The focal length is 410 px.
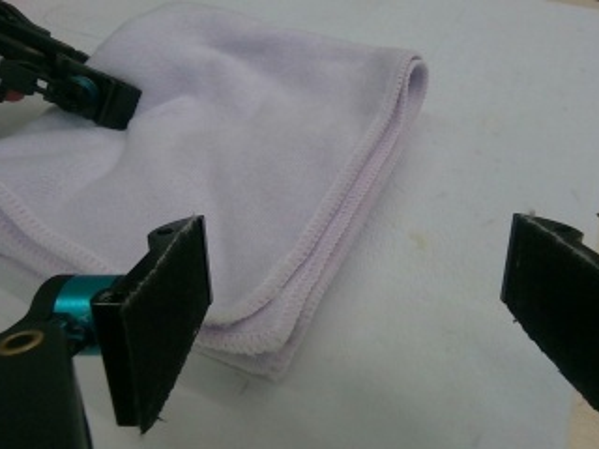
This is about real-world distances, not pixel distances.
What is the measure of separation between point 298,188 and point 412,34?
0.695 feet

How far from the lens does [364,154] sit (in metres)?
0.187

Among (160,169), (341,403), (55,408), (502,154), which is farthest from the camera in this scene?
(502,154)

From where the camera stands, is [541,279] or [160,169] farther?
[160,169]

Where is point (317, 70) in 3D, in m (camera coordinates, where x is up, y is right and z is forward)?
(0.085, 0.010, 0.224)

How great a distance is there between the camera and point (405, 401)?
14.0 cm

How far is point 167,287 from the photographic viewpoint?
0.081m

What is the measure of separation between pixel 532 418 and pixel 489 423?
15mm

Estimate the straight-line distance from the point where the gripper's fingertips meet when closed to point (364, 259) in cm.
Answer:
7.2

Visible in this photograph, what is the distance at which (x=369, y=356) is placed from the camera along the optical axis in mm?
152

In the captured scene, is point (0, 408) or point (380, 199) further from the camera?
point (380, 199)

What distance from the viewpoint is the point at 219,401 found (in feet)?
0.476

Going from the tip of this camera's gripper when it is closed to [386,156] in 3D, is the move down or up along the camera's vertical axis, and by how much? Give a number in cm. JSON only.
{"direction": "up", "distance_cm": 4.0}

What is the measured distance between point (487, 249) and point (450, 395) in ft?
0.231

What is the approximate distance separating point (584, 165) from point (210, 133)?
0.201 metres

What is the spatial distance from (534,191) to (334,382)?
0.141 metres

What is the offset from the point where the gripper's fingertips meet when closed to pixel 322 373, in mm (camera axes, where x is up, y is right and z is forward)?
(-48, -4, 37)

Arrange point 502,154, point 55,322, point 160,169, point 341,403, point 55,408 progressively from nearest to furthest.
point 55,408
point 55,322
point 341,403
point 160,169
point 502,154

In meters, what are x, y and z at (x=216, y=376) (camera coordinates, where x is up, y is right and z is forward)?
(-0.056, -0.031, 0.151)

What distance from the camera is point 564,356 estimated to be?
0.079 meters

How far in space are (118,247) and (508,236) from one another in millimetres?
172

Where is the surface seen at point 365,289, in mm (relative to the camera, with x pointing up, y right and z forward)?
(-27, 28, 171)

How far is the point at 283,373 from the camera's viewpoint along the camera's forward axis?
149 millimetres

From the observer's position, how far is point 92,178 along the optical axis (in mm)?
194

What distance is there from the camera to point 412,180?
21.2 centimetres

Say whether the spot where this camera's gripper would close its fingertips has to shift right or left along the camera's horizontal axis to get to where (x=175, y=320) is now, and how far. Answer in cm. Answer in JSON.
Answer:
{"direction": "left", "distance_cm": 3.8}

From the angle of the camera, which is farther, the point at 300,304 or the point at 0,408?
the point at 300,304
